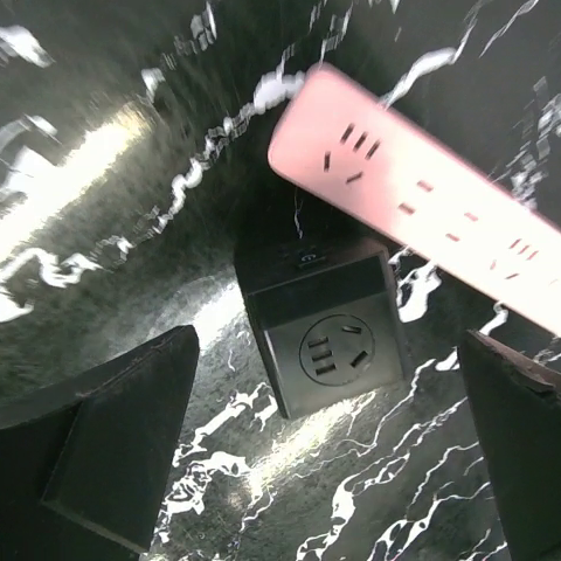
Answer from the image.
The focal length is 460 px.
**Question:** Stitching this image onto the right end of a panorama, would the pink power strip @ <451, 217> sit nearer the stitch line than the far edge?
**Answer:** no

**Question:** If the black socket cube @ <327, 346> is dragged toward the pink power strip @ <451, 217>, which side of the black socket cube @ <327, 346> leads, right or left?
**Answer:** right

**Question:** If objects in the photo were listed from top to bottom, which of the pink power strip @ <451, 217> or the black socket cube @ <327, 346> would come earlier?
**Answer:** the pink power strip

